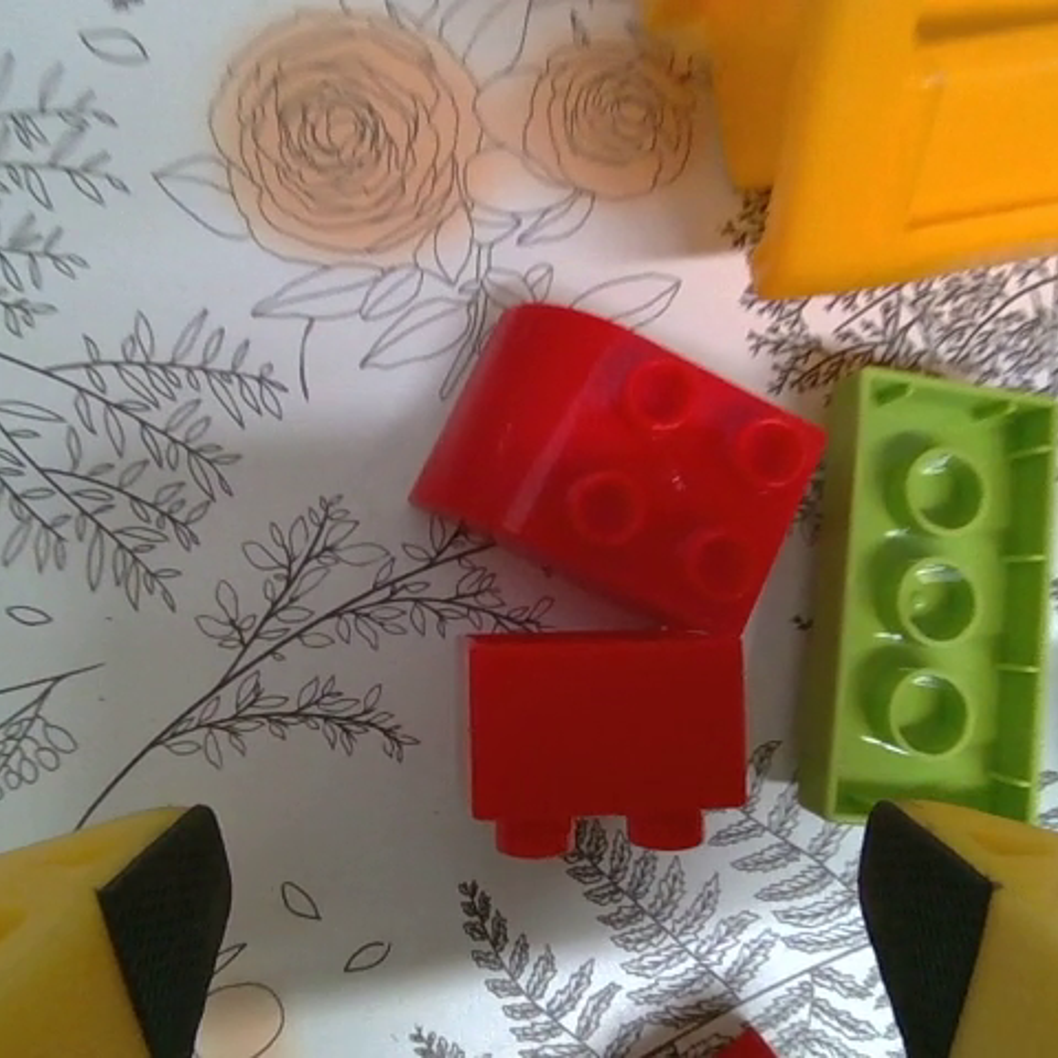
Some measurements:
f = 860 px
Give me the depth of the red lego at pixel (605, 457). Around 11 cm.
Give me the depth of the lime green brick at pixel (924, 682). Around 12 cm.
How wide is the red lego at pixel (605, 457), for grasping purposes? 3 cm, roughly.
Please estimate how far the lime green brick at pixel (924, 682) lies from the red lego at pixel (605, 457). It's about 6 cm.
The red lego at pixel (605, 457), length end to end? It measures roughly 5 cm.
